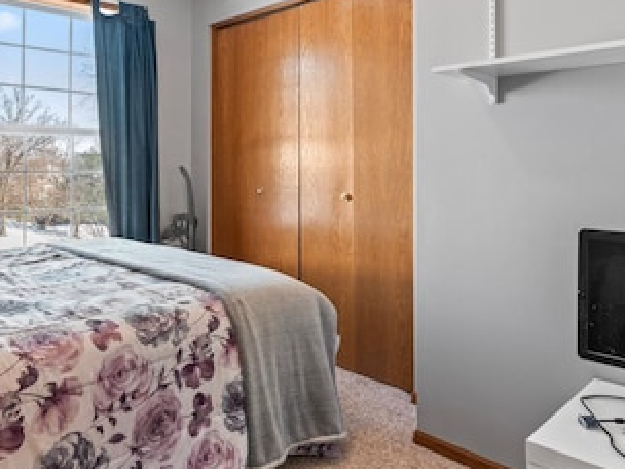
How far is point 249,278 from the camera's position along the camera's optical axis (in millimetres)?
2133

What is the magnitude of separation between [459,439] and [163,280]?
4.17 feet

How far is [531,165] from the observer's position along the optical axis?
2022 mm

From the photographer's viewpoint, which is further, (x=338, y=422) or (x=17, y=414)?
(x=338, y=422)

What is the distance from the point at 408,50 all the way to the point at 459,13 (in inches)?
26.2

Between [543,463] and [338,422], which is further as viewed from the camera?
[338,422]

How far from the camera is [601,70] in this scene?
6.08ft

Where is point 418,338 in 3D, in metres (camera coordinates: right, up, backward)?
(0.41, -0.40, -2.41)

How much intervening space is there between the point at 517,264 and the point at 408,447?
0.87 metres

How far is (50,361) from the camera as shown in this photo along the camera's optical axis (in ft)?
4.76

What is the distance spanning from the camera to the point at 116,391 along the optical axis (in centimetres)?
159

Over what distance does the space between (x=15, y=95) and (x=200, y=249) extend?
161 centimetres

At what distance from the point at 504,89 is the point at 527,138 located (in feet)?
0.64

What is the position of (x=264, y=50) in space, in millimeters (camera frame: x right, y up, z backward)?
(-318, 1183, -3427)

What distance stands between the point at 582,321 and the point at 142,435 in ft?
4.15

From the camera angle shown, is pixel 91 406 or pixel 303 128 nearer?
pixel 91 406

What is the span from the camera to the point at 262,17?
342 cm

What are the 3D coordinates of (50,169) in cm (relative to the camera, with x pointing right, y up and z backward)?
(-164, 40, -324)

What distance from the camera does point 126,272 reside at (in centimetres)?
223

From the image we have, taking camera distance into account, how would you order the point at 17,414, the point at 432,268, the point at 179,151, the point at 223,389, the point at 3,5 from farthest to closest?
the point at 179,151, the point at 3,5, the point at 432,268, the point at 223,389, the point at 17,414

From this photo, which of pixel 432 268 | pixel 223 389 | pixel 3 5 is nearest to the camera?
pixel 223 389

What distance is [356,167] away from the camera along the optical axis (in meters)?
3.07

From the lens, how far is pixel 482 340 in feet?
7.26
